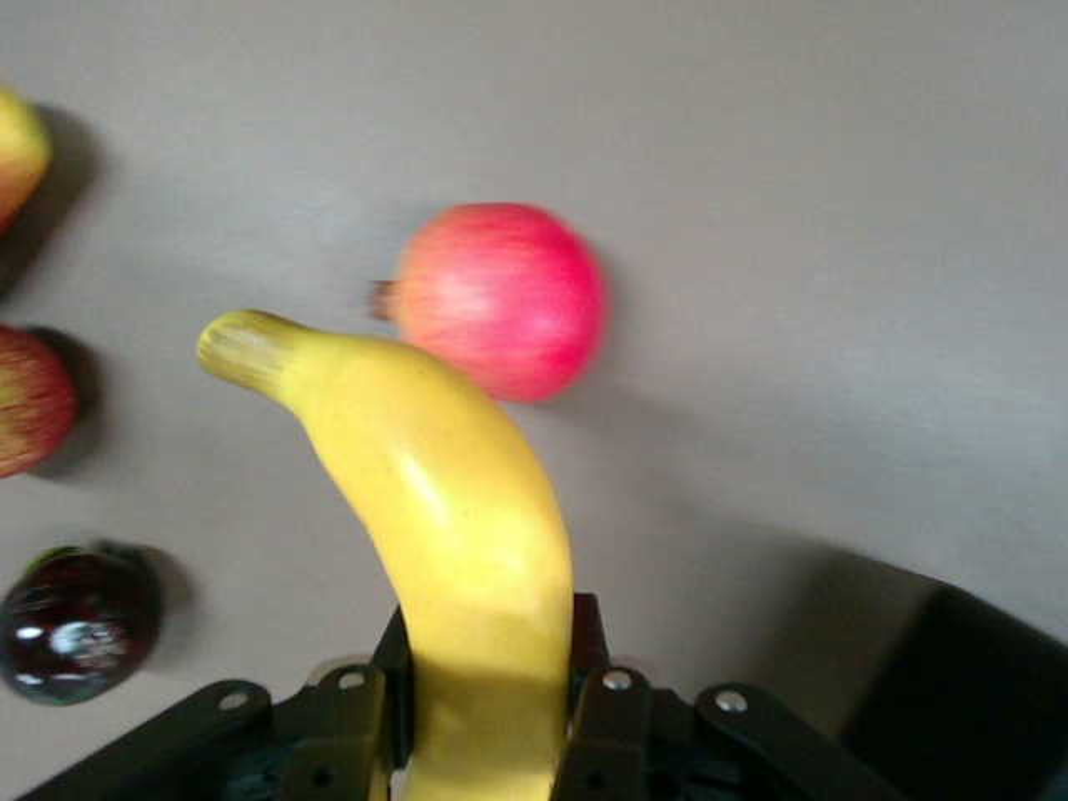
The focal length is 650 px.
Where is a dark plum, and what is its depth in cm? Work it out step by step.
Pixel: (75, 618)
Endpoints: (80, 548), (80, 701)
Apparent size = 701 - 548 = 153 px
Actual size ≈ 6.2 cm
Distance = focal length × actual size / apparent size = 650 × 6.2 / 153 = 26.3 cm
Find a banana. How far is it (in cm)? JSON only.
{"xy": [454, 518], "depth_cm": 12.0}
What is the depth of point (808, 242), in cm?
27.0
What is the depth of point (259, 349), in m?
0.138
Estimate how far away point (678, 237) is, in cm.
27.3
